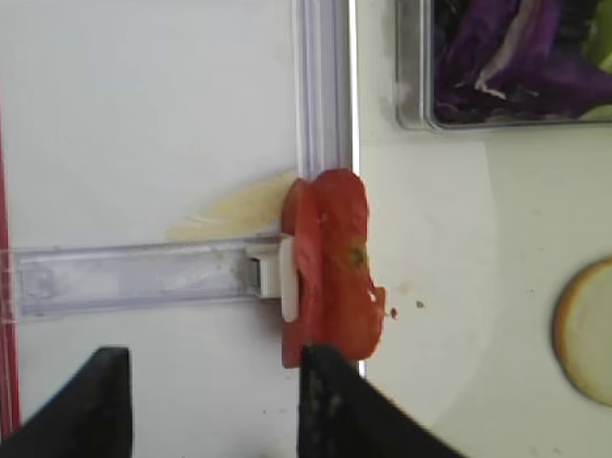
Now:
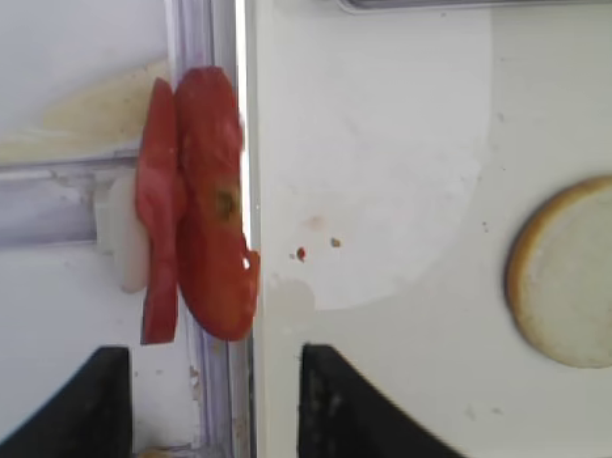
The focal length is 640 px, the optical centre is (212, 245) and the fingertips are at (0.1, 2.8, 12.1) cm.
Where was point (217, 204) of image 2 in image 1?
[351, 257]
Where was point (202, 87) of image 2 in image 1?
[337, 180]
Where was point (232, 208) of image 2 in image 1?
[361, 260]
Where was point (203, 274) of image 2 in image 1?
[337, 311]
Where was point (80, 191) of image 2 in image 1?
[231, 263]
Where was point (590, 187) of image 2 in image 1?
[609, 262]
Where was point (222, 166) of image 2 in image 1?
[355, 230]
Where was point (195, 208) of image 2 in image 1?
[330, 265]
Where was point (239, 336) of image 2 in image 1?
[368, 353]
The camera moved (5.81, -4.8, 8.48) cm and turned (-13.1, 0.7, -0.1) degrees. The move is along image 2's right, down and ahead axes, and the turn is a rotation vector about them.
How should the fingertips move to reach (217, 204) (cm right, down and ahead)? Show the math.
In image 1: (351, 257)
Lens distortion: small
Without the rotation = (351, 257) rotated by (13.1, -0.7, 0.1) degrees = (346, 109)
Disparity in x = 346 − 217 = 129 px
Pixels from centre = 346 − 212 = 134 px
Depth = (focal length × move right − pixels from centre × move ahead) / disparity = (640 × 5.81 − 134 × 8.48) / 129 = (3718.4 − 1136.32) / 129 = 2582.08 / 129 = 20.0 cm
Right of the camera = (x − centre x) × depth / focal length = (217 − 212) × 20.0 / 640 = 0.2 cm
Down from the camera = (y − centre y) × depth / focal length = (204 − 245) × 20.0 / 640 = -1.3 cm
From the fingertips = (right, down, depth) − fingertips = (0.2, -1.3, 20.0) − (0.1, 2.8, 12.1) = (0.1, -4.1, 7.9) cm
Between the fingers? no
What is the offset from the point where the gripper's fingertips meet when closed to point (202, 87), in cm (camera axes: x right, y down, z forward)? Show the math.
In image 1: (337, 180)
Lens distortion: small
Without the rotation = (337, 180) rotated by (13.1, -0.7, 0.1) degrees = (335, 26)
Disparity in x = 335 − 202 = 133 px
Pixels from centre = 335 − 212 = 123 px
Depth = (focal length × move right − pixels from centre × move ahead) / disparity = (640 × 5.81 − 123 × 8.48) / 133 = (3718.4 − 1043.04) / 133 = 2675.36 / 133 = 20.1 cm
Right of the camera = (x − centre x) × depth / focal length = (202 − 212) × 20.1 / 640 = -0.3 cm
Down from the camera = (y − centre y) × depth / focal length = (87 − 245) × 20.1 / 640 = -5.0 cm
From the fingertips = (right, down, depth) − fingertips = (-0.3, -5.0, 20.1) − (0.1, 2.8, 12.1) = (-0.4, -7.8, 8.0) cm
Between the fingers? no
